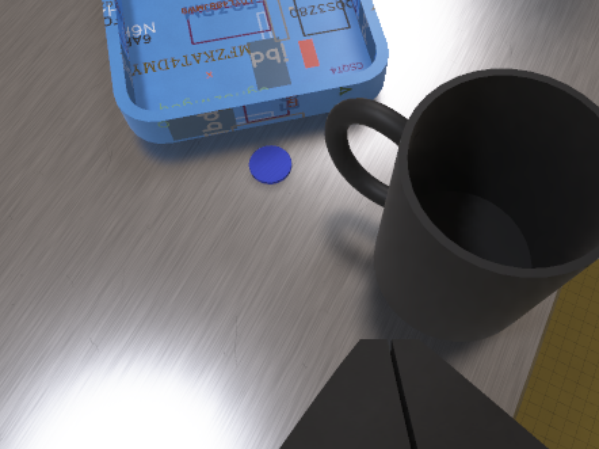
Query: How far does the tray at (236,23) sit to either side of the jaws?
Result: 6.8 centimetres left
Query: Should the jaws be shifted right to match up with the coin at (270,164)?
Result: No
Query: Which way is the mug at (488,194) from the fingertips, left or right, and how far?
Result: 6.4 centimetres right
